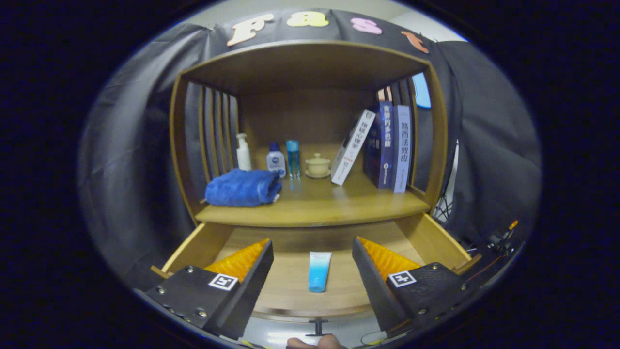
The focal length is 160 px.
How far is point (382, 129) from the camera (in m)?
0.355
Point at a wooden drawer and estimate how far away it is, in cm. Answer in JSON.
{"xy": [436, 240], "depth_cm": 23.0}
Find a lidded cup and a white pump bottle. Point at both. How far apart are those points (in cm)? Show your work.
Lidded cup: pixel (318, 166), depth ≈ 49.0 cm
White pump bottle: pixel (243, 152), depth ≈ 47.1 cm
Offset across the image ≈ 24.7 cm
Depth offset = 49.0 - 47.1 = 1.9 cm
Distance = √(offset across the image² + depth offset²) = √(24.7² + 1.9²) = 24.8 cm
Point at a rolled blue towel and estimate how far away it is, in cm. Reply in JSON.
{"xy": [243, 187], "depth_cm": 31.9}
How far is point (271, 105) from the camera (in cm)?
51.3
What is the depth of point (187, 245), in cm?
20.9
